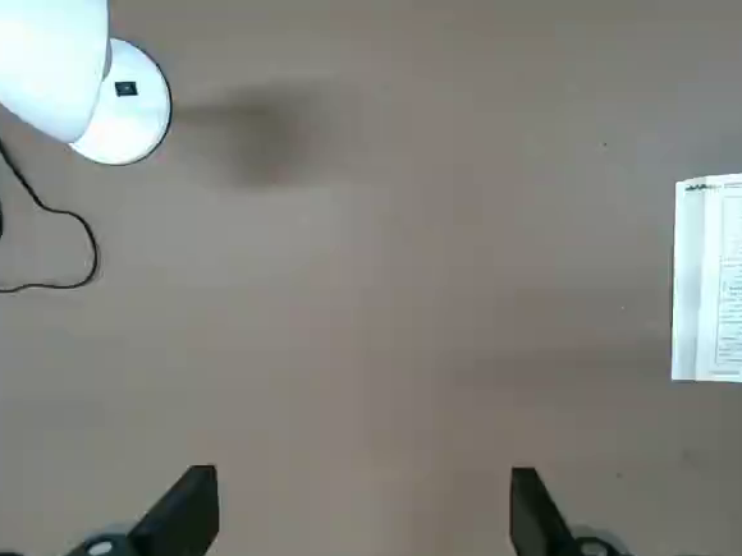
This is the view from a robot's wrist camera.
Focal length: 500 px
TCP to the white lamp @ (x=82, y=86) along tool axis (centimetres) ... 17.6
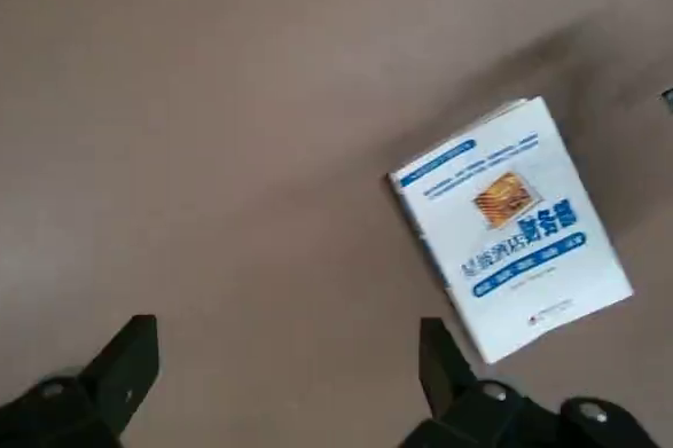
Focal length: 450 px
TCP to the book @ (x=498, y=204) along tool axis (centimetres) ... 30.8
